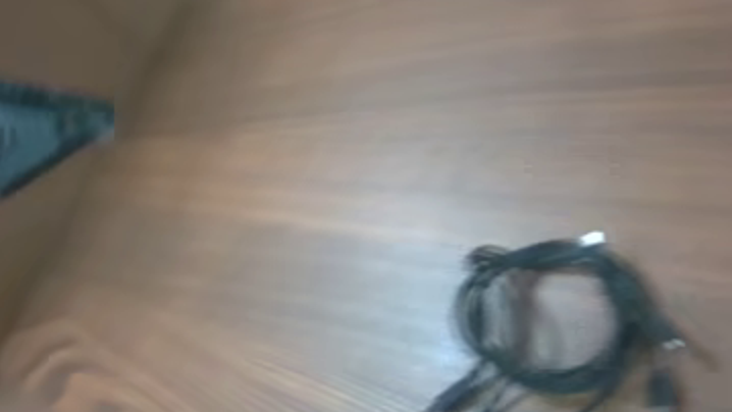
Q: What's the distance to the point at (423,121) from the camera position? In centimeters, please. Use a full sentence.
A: The camera sees the point at (423,121) at a depth of 62.3cm.
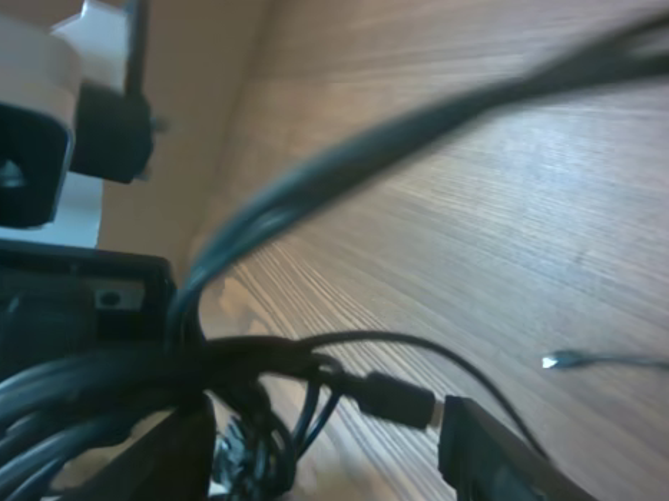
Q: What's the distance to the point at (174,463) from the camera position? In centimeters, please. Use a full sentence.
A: The camera sees the point at (174,463) at a depth of 7.0cm.
